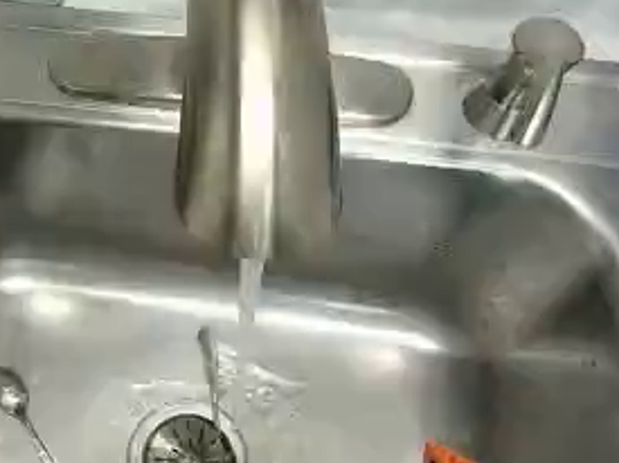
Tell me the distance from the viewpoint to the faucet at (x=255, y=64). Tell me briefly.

15.7 cm.

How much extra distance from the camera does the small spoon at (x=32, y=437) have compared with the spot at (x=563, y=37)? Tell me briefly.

Roughly 7.6 cm.

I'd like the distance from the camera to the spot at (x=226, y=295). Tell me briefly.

Its depth is about 53.7 cm.

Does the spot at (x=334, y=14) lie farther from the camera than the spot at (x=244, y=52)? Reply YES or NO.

YES

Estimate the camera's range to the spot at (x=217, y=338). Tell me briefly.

52.8 cm or so.

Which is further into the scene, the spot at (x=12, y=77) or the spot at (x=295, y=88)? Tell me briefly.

The spot at (x=12, y=77) is farther.

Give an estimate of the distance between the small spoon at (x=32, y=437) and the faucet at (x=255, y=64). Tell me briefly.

Just about 45.6 cm.

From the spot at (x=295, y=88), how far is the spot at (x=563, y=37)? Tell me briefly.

Around 27.7 cm.

